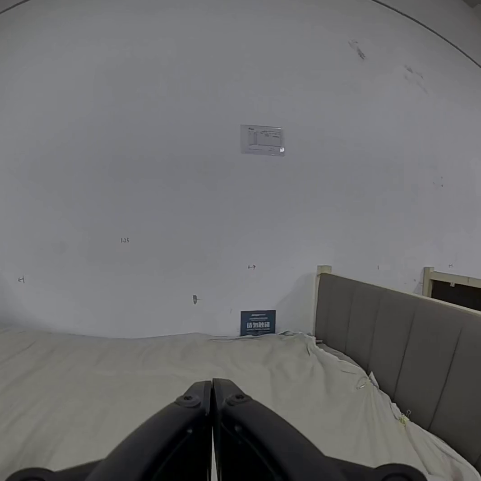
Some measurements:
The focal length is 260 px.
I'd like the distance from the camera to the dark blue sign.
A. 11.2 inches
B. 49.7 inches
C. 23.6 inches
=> B
